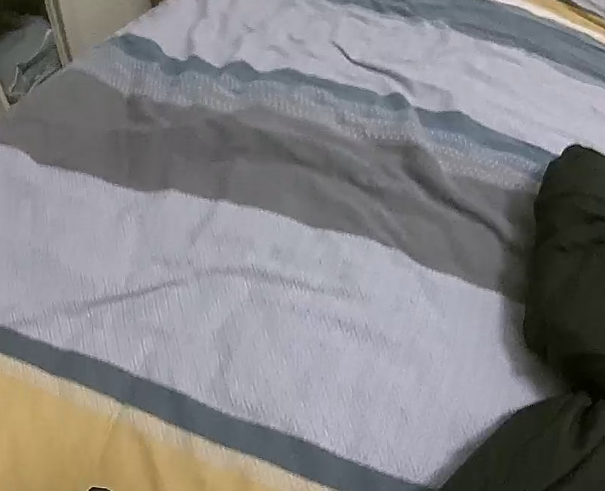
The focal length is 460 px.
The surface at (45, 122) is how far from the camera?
It's roughly 45.9 cm from the lens.
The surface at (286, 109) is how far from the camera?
It's roughly 49.0 cm from the lens.
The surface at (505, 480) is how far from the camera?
It's roughly 21.7 cm from the lens.
